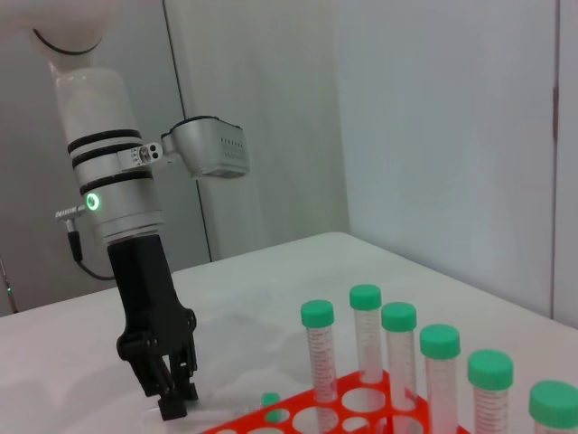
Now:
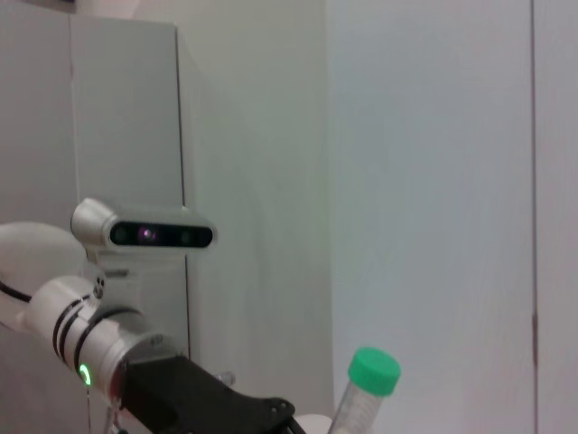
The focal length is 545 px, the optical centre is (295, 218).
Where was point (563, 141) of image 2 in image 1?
out of view
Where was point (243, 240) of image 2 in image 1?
[240, 81]
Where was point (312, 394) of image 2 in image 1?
[324, 222]
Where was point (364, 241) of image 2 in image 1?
[367, 52]
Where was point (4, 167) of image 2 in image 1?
out of view
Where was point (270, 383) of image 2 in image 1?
[283, 219]
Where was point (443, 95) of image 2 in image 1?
out of view
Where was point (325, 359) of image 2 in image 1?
[335, 186]
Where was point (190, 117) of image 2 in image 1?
out of view
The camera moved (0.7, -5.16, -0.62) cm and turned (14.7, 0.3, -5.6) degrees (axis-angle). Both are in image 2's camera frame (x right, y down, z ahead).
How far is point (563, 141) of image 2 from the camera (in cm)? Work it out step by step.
Match in image 1: out of view, so can't triangulate
Estimated depth ~ 48.5 cm
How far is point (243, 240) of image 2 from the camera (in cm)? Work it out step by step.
Match in image 1: (240, 81)
Lens distortion: small
Without the rotation = (240, 81) rotated by (-14.7, -0.3, 5.6) degrees = (245, 219)
Disparity in y = 219 - 240 = -21 px
Pixels from centre = 219 - 218 = 1 px
Depth = (focal length * move down - pixels from centre * move ahead) / disparity = (545 * (-5.16) - 1 * (-0.62)) / (-21) = (-2812.2 - (-0.62)) / (-21) = -2811.58 / (-21) = 133.9 cm
